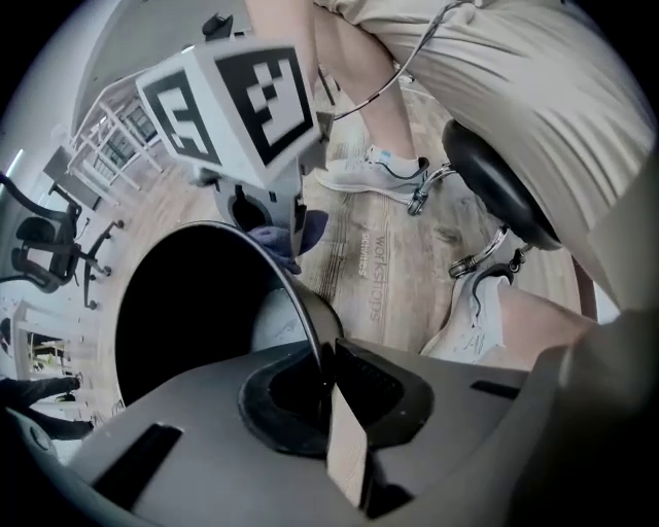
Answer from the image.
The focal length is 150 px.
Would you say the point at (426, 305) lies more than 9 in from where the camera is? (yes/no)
yes
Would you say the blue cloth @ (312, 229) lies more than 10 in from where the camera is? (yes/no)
no
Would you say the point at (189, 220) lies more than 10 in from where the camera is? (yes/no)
yes
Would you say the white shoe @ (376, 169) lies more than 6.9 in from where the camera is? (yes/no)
yes
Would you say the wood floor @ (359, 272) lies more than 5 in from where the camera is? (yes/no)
yes
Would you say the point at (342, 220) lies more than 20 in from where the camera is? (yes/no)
no
